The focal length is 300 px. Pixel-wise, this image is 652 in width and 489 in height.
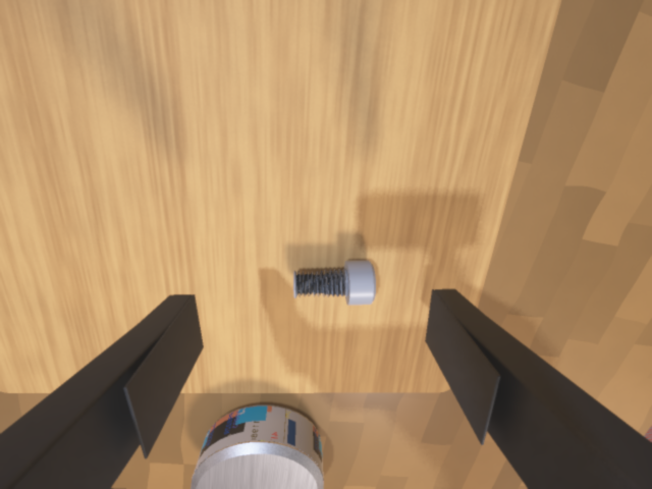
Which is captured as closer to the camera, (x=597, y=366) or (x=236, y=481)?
(x=236, y=481)

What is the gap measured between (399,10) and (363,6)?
0.055 ft

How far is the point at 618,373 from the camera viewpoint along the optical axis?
0.23 m

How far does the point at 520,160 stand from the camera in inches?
6.54

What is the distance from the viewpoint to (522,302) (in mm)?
198

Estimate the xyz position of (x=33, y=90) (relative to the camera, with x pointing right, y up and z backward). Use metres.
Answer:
(-0.134, 0.071, -0.139)

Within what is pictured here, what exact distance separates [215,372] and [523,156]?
0.23 metres

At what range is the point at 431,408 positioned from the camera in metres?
0.23

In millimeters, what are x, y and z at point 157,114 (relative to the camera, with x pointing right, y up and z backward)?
(-81, 62, -146)

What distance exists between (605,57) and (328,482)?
33.1cm

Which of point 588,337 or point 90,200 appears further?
point 588,337

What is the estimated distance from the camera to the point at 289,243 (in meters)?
0.17

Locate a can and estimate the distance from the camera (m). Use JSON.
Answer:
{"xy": [261, 451], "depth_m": 0.181}

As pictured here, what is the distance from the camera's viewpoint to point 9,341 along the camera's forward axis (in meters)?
0.18

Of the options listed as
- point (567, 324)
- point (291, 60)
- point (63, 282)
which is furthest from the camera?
point (567, 324)

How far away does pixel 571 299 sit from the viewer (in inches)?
7.88

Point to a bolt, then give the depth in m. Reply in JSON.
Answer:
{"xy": [340, 282], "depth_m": 0.163}

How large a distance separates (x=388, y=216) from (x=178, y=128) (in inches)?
4.60

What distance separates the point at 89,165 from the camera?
15.2cm
